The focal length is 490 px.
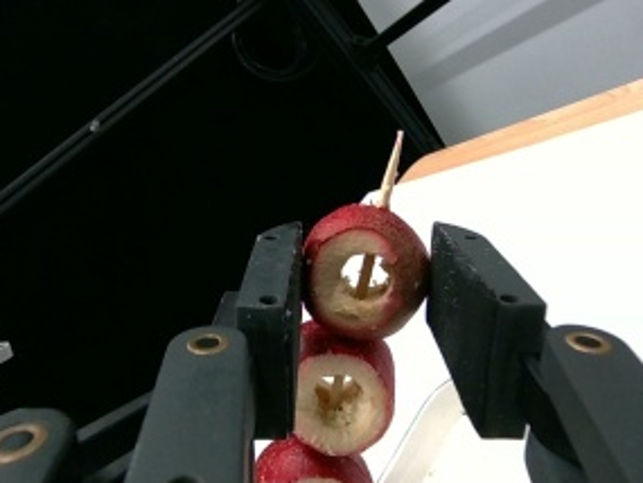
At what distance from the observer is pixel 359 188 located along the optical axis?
1.685 meters

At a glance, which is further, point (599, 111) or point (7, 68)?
point (7, 68)

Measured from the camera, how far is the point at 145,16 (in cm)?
134.7

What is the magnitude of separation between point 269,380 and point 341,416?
0.050 meters

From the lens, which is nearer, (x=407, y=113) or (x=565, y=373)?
(x=565, y=373)

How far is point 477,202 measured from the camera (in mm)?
425

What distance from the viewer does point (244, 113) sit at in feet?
4.907

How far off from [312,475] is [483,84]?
69.54 inches

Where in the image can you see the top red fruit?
(366, 269)

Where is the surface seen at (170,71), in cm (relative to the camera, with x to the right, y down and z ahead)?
(-42.3, -47.7, 136.5)

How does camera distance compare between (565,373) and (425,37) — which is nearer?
(565,373)

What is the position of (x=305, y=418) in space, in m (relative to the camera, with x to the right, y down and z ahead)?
(-0.004, 0.042, 0.117)

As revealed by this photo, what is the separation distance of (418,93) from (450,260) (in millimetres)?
1881

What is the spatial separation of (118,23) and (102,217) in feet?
1.731

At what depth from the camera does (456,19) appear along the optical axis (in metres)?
1.593

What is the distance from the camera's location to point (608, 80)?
144.5 centimetres

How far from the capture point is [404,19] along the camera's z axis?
1.326m

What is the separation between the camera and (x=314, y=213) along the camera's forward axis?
1.601 metres
